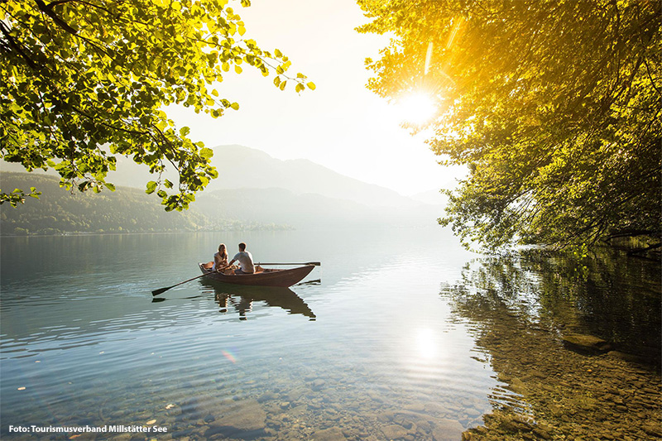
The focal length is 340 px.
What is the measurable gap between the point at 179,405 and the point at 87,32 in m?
7.30

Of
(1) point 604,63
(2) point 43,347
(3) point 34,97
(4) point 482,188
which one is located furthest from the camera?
(4) point 482,188

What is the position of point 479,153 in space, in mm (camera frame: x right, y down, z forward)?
(10669, -4815, 24234)

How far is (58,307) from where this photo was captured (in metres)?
18.4

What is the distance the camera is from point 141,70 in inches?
191

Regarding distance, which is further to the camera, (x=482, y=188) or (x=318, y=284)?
(x=318, y=284)

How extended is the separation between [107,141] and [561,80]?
883cm

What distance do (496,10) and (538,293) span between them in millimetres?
18185

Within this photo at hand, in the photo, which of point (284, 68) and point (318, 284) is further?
point (318, 284)

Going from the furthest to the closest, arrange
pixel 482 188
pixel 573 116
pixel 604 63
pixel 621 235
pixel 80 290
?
pixel 80 290 > pixel 621 235 > pixel 482 188 > pixel 573 116 > pixel 604 63

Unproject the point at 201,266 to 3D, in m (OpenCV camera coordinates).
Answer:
(-9.73, 3.48, 25.36)

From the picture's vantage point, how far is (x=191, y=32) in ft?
15.6

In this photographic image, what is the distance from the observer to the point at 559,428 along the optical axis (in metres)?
6.20

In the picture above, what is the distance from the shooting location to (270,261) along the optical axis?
4728 centimetres

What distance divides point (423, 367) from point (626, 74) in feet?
28.4

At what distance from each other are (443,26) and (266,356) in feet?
32.9

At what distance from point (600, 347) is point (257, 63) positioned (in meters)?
12.1

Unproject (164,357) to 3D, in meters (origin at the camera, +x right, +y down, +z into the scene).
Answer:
(-5.19, 4.28, 10.50)

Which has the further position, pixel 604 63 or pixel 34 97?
pixel 604 63

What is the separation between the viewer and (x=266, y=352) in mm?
10953

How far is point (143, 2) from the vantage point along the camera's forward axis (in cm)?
442

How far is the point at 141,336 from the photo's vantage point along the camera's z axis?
12922 mm

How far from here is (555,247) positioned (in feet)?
42.8
